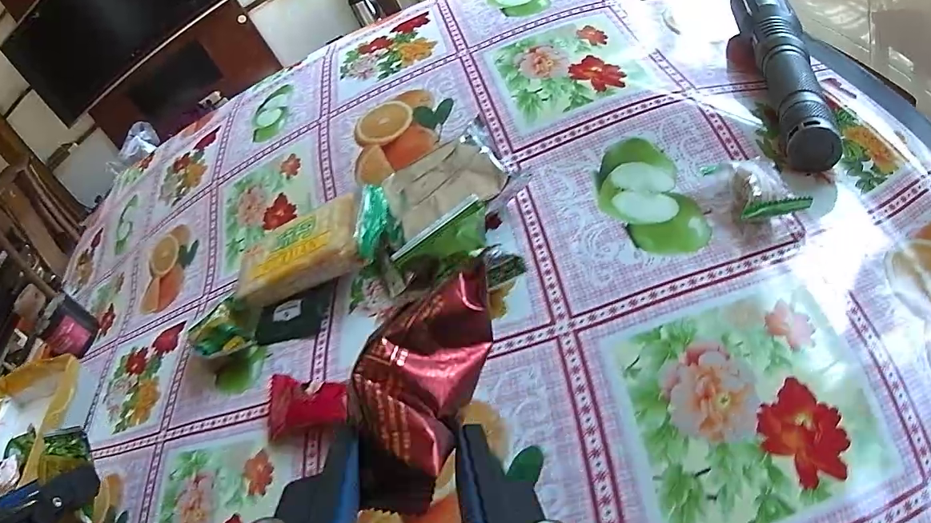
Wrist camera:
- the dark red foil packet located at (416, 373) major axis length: 2.4 inches
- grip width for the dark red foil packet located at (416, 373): 1.1 inches
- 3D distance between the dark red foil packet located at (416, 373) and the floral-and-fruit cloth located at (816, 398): 5.7 inches
